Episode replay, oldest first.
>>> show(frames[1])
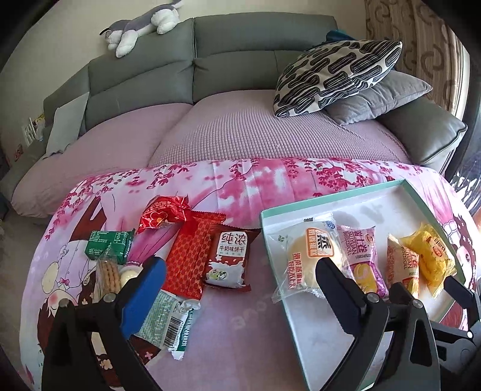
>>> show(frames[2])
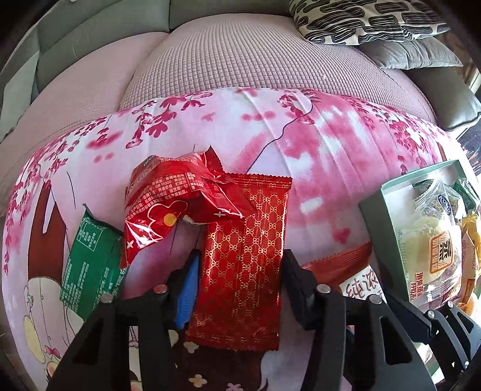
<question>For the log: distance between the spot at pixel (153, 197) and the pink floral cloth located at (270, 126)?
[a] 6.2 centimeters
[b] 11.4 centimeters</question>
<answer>[b]</answer>
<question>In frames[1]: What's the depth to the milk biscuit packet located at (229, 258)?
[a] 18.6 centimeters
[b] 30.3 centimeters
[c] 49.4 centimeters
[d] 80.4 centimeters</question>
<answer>[a]</answer>
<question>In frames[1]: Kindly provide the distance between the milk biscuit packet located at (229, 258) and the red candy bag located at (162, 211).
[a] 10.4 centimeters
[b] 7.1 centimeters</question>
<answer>[a]</answer>
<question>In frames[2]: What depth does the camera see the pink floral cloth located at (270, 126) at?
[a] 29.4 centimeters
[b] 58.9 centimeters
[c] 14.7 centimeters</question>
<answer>[c]</answer>
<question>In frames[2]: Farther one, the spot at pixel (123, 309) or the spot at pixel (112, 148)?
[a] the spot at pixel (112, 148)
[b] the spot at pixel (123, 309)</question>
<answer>[a]</answer>
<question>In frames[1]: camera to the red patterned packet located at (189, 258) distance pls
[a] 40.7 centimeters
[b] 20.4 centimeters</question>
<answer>[b]</answer>
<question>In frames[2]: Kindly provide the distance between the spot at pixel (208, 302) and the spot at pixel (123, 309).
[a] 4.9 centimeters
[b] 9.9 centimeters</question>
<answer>[a]</answer>
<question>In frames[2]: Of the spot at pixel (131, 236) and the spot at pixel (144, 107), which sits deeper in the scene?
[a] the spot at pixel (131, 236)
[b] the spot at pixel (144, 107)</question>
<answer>[b]</answer>
